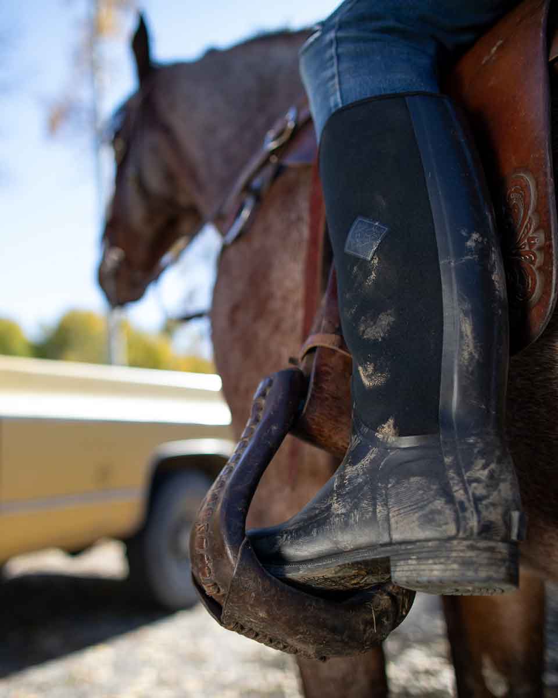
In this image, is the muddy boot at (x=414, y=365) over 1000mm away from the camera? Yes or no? no
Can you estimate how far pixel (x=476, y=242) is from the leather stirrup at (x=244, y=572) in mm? Roughly 296mm.
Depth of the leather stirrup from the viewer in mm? Looks like 758mm.
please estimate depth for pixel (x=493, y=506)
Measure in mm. 696mm from the camera.
